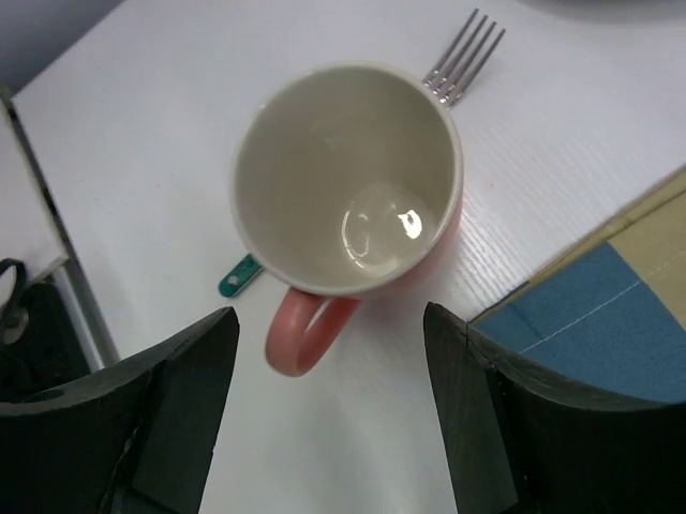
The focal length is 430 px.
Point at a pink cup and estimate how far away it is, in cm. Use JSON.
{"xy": [346, 202], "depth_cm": 23.1}
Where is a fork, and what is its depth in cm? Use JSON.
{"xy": [451, 75], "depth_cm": 24.2}
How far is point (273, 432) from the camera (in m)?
0.241
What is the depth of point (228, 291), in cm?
25.5
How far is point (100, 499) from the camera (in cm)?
6.9
